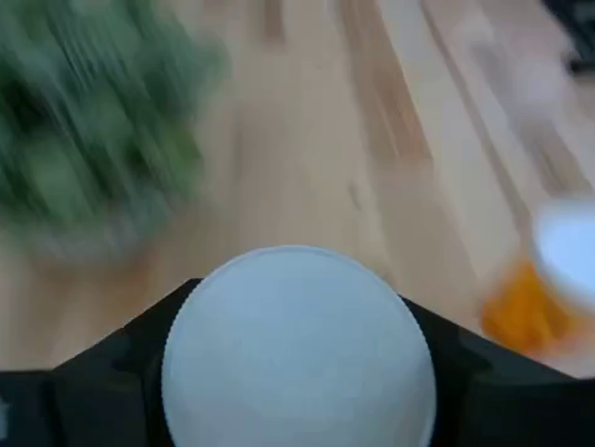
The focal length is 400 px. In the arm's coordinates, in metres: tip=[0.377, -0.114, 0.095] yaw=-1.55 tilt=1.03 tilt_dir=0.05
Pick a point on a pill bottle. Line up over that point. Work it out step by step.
Pill bottle: at (299, 347)
Spot straight below the gripper: (280, 403)
Gap right in the picture: about 0.000 m
Gap up in the picture: about -0.027 m (as if seen from straight overhead; perspective puts the point's pixel above the landing spot)
Picture right, in the arm's axes = (cos(yaw), sin(yaw)) = (cos(-1.55), sin(-1.55)) = (0.021, -1.000)
Picture up, in the arm's axes = (-sin(yaw), cos(yaw)) = (1.000, 0.021)
Move = gap right * picture right + gap up * picture up = 0.000 * (0.021, -1.000) + (-0.027) * (1.000, 0.021) = (-0.027, -0.001) m
Goal = tip + move = (0.377, -0.114) + (-0.027, -0.001) = (0.350, -0.115) m
Length of the move = sqrt((-0.027)^2 + (-0.001)^2) = 0.027 m
Lined up already (within 0.02 m)? 0.027 >= 0.02, so no
